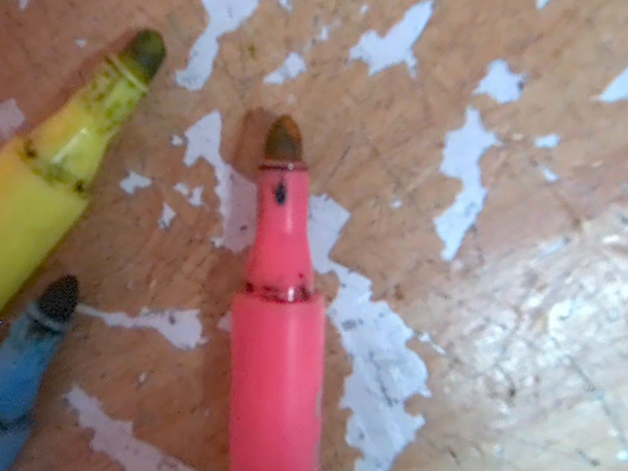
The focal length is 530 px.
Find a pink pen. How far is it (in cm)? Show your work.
Pixel: (281, 308)
Endpoints: (230, 427), (320, 430)
Size in the image = sqrt((320 - 230)^2 + (430 - 427)^2) = 90 px
True size: about 1.4 cm
Distance = focal length * true size / size in the image = 530 * 1.4 / 90 = 8.2 cm
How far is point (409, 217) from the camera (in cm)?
9.0
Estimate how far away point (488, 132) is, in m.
0.09
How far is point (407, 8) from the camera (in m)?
0.09
